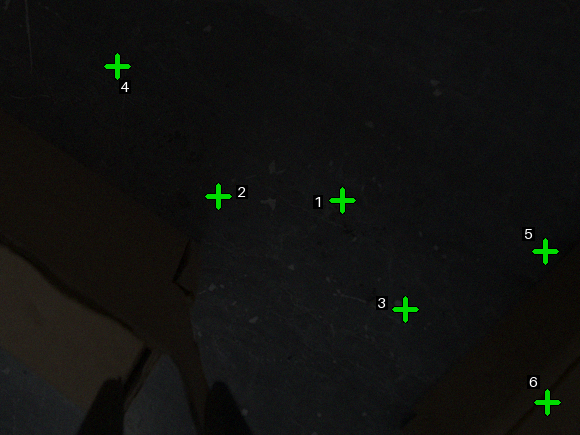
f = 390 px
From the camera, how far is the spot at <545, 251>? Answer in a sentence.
Measured from the camera, the spot at <545, 251> is 13.4 inches away.
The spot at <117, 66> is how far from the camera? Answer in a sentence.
The spot at <117, 66> appears at a camera distance of 10.5 inches.
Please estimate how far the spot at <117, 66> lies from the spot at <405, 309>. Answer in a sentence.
The straight-line distance between the spot at <117, 66> and the spot at <405, 309> is 10.6 inches.
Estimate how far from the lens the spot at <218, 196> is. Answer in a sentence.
Looking through the camera, the spot at <218, 196> is about 11.3 inches away.
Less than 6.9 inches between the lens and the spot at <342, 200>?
no
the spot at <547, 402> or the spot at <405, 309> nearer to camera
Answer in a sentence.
Out of the spot at <547, 402> and the spot at <405, 309>, closest to the camera is the spot at <547, 402>.
